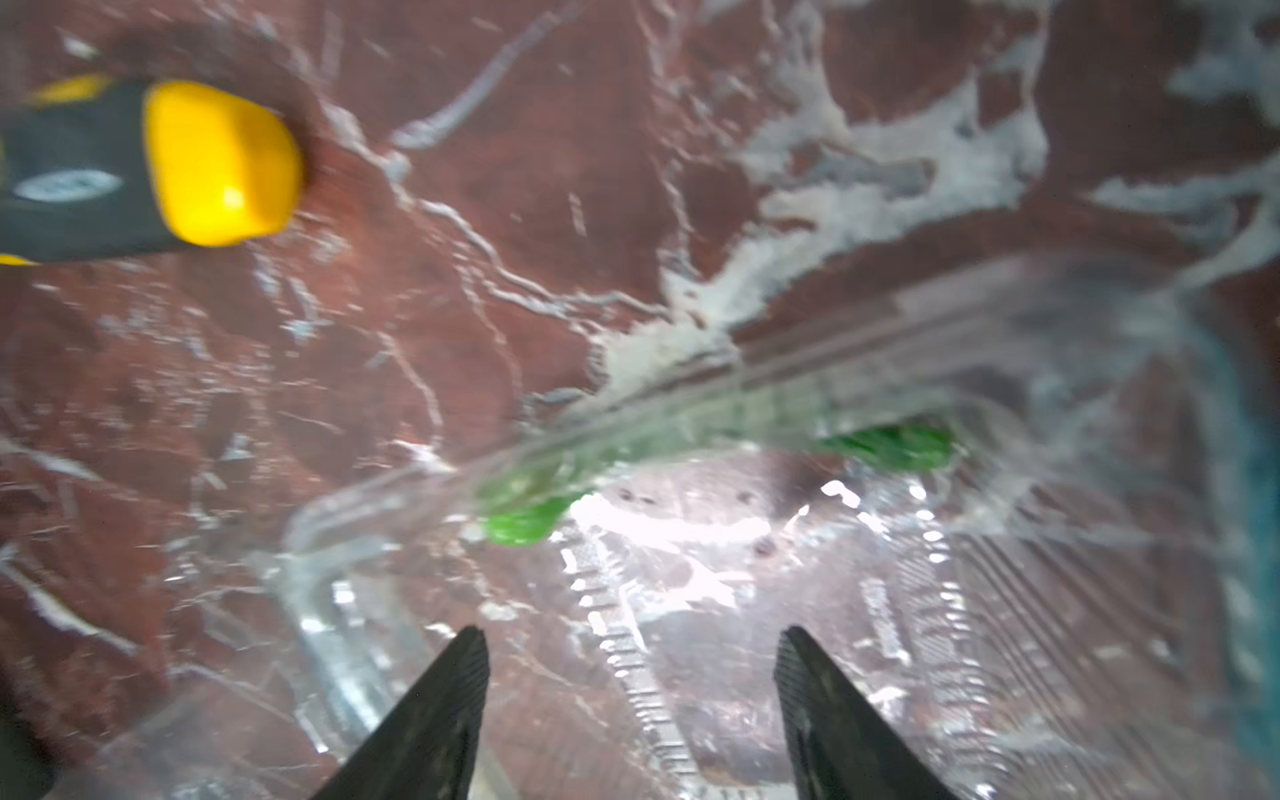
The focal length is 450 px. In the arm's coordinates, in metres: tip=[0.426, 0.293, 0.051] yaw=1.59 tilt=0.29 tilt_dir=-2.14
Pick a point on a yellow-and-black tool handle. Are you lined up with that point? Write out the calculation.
Yellow-and-black tool handle: at (135, 165)
Where the gripper would land: (661, 547)
Offset right in the image: about -0.119 m
Offset up in the image: about 0.091 m
Image right, in the arm's axes = (cos(yaw), sin(yaw)) = (cos(1.59), sin(1.59)) = (-0.019, 1.000)
Image up, in the arm's axes = (-sin(yaw), cos(yaw)) = (-1.000, -0.019)
Move = offset right * image right + offset up * image up = -0.119 * (-0.019, 1.000) + 0.091 * (-1.000, -0.019) = (-0.089, -0.121) m
Target = tip + move = (0.426, 0.293) + (-0.089, -0.121) = (0.337, 0.172) m
Length of the move = sqrt((-0.089)^2 + (-0.121)^2) = 0.150 m
Lined up (within 0.02 m)? 0.150 >= 0.02, so no
